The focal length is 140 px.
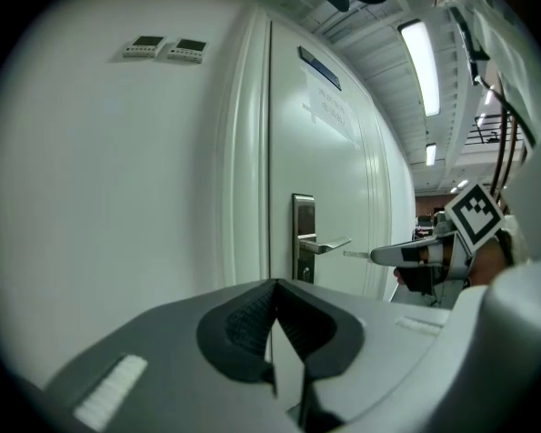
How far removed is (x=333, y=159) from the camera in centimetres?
39.5

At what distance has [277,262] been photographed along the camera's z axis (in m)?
0.287

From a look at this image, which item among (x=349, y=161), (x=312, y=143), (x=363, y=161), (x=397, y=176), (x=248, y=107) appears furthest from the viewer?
(x=397, y=176)

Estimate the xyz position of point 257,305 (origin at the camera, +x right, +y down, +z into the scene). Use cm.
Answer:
(-0.9, 5.8, 8.1)

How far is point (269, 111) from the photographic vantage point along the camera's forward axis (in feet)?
0.898

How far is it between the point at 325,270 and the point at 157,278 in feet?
1.321

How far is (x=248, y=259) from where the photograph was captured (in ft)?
0.806

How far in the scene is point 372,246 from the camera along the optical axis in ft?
1.897

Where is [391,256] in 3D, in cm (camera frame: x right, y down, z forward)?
(16.7, 5.5, 14.8)

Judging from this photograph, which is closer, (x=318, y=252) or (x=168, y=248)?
(x=168, y=248)

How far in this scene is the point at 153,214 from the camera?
172 mm

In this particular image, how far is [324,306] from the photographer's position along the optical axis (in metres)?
0.065

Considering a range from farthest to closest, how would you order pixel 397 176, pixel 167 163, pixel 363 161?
pixel 397 176, pixel 363 161, pixel 167 163

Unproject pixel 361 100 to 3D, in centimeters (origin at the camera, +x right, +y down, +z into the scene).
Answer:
(56.9, -74.1, 61.5)

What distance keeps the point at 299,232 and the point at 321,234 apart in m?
0.092

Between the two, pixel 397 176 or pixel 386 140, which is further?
pixel 397 176

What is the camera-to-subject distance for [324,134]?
0.376m

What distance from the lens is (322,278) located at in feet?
1.202

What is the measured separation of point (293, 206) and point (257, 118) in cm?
20.7

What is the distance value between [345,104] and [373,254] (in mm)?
687

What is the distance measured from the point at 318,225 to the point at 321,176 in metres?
0.135

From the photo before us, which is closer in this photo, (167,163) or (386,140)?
(167,163)

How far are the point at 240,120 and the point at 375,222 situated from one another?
28.39 inches
